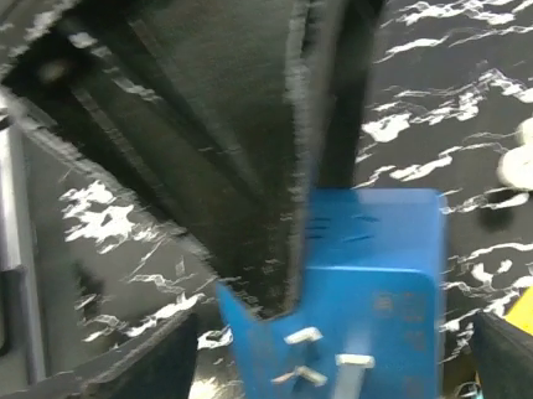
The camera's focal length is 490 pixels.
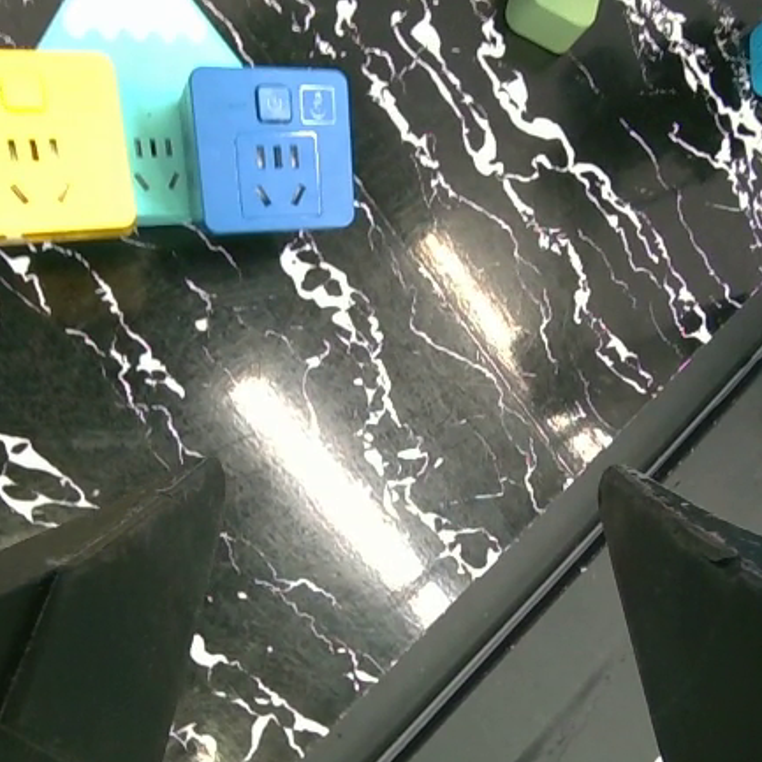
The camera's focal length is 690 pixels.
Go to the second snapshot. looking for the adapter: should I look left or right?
left
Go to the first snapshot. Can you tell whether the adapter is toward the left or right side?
right
